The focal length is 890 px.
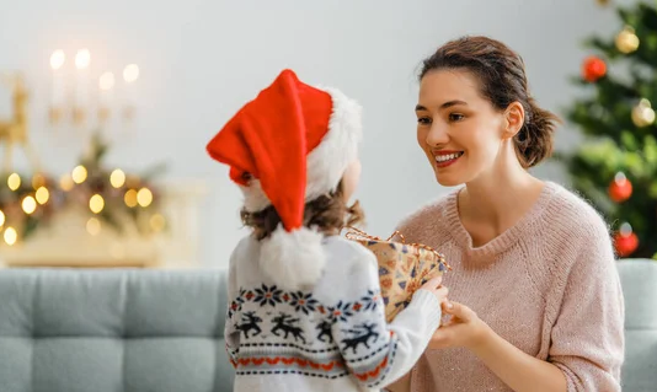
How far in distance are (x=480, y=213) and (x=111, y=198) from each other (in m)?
3.92

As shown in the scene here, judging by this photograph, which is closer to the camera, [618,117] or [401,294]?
[401,294]

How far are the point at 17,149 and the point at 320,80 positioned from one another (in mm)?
2092

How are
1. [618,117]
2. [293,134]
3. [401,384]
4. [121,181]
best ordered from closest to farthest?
[293,134]
[401,384]
[618,117]
[121,181]

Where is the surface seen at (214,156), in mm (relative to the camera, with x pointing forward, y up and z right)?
(1404, 62, -180)

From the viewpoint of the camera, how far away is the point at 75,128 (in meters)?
6.02

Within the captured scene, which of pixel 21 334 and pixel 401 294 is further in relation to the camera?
pixel 21 334

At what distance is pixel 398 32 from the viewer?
20.1 ft

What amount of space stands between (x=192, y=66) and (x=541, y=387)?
487 cm

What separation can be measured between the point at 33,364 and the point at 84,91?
413 cm

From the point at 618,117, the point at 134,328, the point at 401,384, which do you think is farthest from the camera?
the point at 618,117

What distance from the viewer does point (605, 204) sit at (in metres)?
4.31

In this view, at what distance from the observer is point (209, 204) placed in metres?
5.96

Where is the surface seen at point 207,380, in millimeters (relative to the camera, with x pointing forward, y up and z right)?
(2162, -448, -294)

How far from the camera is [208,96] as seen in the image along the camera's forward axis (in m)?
6.09

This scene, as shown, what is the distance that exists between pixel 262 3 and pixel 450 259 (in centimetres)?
463

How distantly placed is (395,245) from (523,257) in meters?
0.38

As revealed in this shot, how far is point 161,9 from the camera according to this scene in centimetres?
611

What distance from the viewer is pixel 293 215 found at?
1.32 m

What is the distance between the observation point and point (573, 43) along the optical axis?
19.5 feet

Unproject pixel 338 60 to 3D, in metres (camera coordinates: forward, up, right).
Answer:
(6.12, 0.93, 0.07)

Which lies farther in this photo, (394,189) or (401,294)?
(394,189)

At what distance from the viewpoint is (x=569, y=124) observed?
554cm
